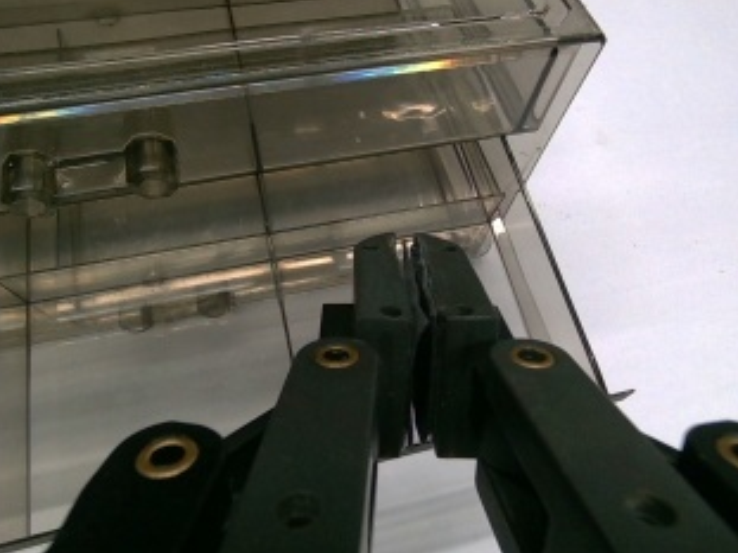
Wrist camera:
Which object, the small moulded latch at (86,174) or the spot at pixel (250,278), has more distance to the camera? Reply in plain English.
The spot at pixel (250,278) lies farther out.
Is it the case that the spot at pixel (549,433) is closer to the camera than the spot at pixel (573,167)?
Yep.
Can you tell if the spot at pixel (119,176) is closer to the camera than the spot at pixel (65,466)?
Yep.
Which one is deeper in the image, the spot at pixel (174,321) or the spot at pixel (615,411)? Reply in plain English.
That's the spot at pixel (174,321).
